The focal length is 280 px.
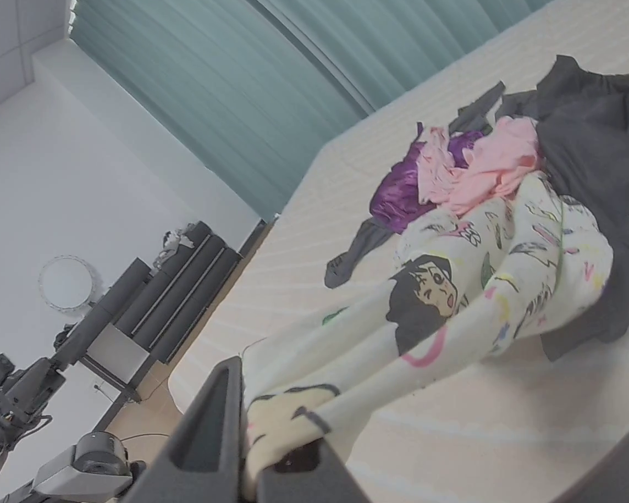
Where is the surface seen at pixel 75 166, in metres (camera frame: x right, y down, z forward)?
(-2.188, -0.756, 1.950)

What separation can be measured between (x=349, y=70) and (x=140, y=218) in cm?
219.6

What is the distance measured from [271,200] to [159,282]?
4.117 feet

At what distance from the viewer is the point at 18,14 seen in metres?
0.922

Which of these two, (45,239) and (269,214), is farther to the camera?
(269,214)

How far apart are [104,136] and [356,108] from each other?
2.175 metres

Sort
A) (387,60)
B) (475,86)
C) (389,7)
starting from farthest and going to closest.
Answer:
(387,60) → (389,7) → (475,86)

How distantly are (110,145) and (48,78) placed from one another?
3.231 feet

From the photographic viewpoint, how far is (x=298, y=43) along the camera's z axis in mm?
1405

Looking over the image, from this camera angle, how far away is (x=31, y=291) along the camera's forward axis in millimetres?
1605

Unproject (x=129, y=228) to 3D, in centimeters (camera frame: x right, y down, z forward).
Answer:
(-169.7, -18.3, 226.1)

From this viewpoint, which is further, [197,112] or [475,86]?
[197,112]

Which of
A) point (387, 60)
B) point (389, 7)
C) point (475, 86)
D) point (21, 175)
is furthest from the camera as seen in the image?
point (21, 175)

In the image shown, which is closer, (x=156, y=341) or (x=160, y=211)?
(x=156, y=341)

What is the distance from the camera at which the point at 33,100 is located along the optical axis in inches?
65.22

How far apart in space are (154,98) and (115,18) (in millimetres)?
798

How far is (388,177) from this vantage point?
0.701m

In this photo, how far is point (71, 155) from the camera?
6.325ft

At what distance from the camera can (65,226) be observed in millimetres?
1859

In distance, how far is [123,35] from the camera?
155.4cm

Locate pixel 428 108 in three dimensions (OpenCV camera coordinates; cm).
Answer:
(41.8, -47.6, 92.2)

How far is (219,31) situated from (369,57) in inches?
38.45

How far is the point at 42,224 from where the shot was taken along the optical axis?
171.6 centimetres
